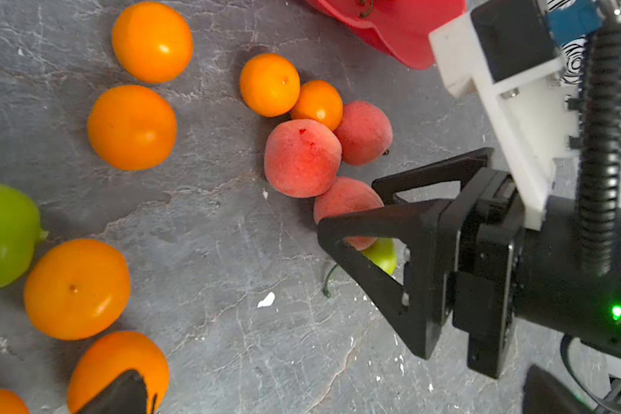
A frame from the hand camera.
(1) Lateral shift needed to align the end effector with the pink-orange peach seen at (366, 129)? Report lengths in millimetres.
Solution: 19 mm to the right
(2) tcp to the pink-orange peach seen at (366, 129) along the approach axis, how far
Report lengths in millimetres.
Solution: Roughly 169 mm
